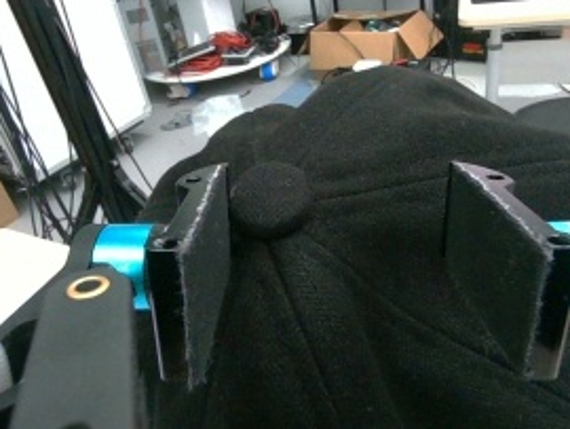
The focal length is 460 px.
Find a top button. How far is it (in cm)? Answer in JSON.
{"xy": [267, 199], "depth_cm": 10.1}
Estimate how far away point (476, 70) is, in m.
2.406
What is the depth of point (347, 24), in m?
2.652
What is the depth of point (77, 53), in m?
1.204
